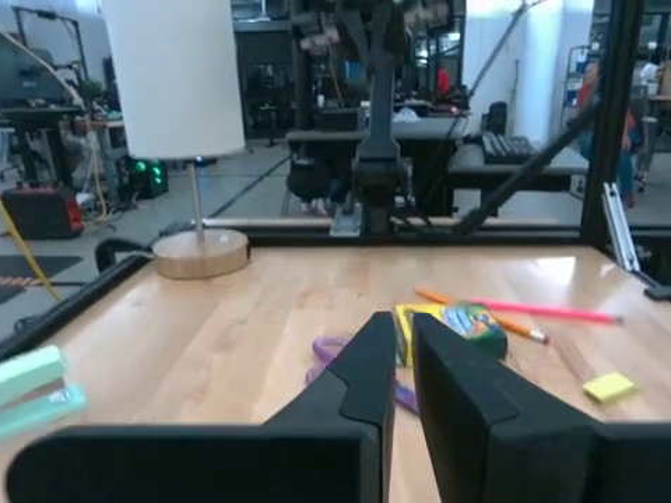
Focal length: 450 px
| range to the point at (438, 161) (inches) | 46 |
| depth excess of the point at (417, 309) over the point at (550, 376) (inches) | 3 |
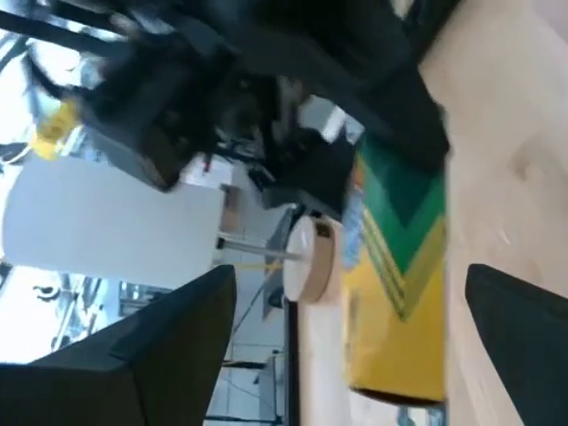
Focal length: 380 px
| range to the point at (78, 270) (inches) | 21 |
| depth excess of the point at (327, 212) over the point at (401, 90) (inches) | 3 |
